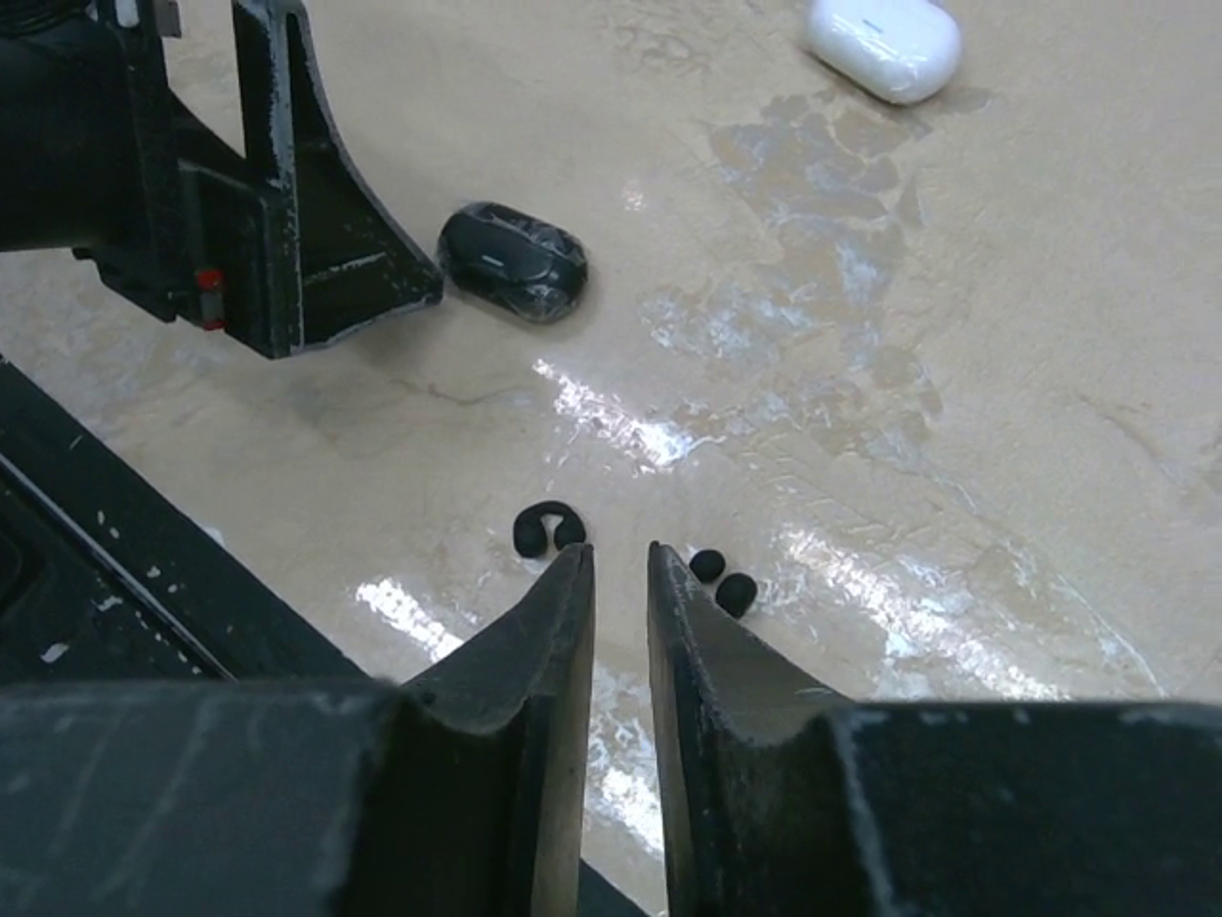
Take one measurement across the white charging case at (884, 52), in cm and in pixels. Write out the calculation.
Actual size ~ 5.8 cm
Opposite edges: (814, 52), (959, 52)
Size in the image = 959 - 814 = 145 px
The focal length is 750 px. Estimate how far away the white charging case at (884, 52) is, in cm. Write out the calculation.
Distance = focal length * actual size / size in the image = 750 * 5.8 / 145 = 30.0 cm
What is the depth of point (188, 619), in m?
0.307
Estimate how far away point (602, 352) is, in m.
0.306
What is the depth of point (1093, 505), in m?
0.259
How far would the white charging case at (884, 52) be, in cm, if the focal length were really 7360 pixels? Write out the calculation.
Distance = focal length * actual size / size in the image = 7360 * 5.8 / 145 = 294.4 cm
